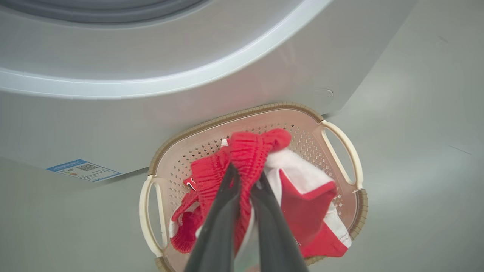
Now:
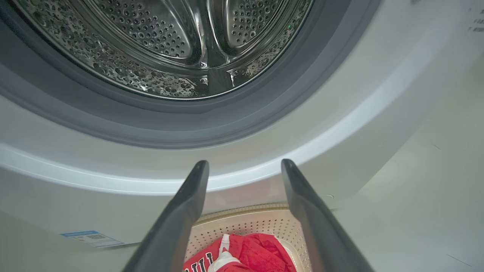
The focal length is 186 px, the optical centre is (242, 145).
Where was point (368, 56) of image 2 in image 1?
out of view
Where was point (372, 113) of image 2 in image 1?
out of view
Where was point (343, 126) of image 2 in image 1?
out of view
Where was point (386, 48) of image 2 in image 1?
out of view
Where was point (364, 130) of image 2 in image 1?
out of view
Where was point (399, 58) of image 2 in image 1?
out of view
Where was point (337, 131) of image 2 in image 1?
out of view
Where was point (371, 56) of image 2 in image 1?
out of view
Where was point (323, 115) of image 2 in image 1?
out of view
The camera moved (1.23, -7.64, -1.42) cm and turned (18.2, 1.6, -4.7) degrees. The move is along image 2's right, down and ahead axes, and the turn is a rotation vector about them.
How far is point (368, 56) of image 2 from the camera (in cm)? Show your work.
In image 1: out of view, so can't triangulate
Estimated depth ~ 16.8 cm
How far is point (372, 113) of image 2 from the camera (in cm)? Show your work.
In image 1: out of view, so can't triangulate
Estimated depth ~ 21.0 cm
